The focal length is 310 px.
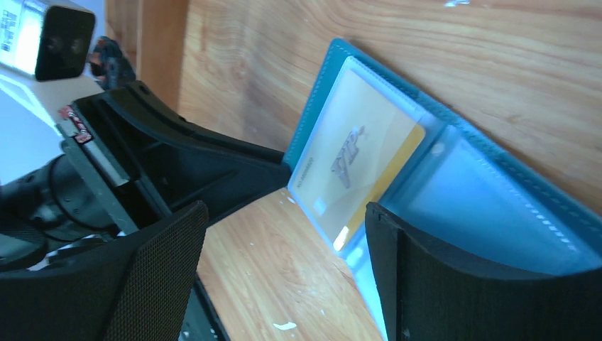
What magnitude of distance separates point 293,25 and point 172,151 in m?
0.115

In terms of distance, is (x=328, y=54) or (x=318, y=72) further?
(x=318, y=72)

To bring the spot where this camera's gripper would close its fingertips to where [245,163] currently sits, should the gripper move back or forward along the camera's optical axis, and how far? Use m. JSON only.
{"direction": "forward", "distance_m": 0.049}

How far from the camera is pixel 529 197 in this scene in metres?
0.101

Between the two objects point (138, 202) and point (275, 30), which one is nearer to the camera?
point (138, 202)

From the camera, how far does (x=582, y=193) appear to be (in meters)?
0.098

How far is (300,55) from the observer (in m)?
0.201

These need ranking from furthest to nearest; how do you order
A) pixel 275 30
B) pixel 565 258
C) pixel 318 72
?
pixel 275 30 → pixel 318 72 → pixel 565 258

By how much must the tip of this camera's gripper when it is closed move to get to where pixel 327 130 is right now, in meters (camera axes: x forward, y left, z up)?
(0.020, -0.022, 0.041)

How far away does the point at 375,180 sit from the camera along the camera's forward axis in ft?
0.476

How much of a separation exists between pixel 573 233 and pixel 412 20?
4.08 inches

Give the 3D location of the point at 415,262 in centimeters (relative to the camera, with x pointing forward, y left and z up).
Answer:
(8.6, -3.3, -2.7)

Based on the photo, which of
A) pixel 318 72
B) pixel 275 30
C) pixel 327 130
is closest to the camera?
pixel 327 130

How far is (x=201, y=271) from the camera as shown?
15.45 inches

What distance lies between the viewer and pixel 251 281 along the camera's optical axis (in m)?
0.285

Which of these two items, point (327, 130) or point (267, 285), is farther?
point (267, 285)

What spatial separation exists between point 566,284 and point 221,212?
18.5cm

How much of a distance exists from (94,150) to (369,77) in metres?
0.152

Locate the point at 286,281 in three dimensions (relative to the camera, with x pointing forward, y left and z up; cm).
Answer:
(23.9, 0.9, -8.8)

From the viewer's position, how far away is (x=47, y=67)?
0.539 feet

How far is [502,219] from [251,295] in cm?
23.7

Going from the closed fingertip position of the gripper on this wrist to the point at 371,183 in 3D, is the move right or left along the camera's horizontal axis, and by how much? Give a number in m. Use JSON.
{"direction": "right", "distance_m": 0.041}

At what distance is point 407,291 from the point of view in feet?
0.303

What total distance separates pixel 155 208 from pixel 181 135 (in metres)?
0.048

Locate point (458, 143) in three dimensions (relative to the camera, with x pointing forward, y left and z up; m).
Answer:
(0.119, -0.063, 0.010)

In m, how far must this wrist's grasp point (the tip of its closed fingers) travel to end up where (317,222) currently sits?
0.040

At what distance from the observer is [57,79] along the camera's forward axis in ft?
0.570
